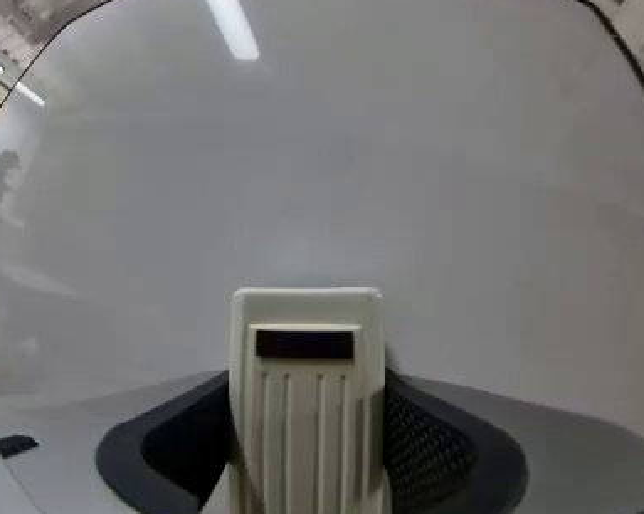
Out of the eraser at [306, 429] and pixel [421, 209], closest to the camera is the eraser at [306, 429].
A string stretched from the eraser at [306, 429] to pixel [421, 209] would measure 113 millimetres.
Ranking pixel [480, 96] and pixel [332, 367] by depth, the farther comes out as pixel [480, 96].
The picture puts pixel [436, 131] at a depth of 136 millimetres.
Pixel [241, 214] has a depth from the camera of 128 millimetres.
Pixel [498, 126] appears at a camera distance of 137 millimetres.
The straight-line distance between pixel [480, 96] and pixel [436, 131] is 55 millimetres.
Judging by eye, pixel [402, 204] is 128 millimetres from the camera.
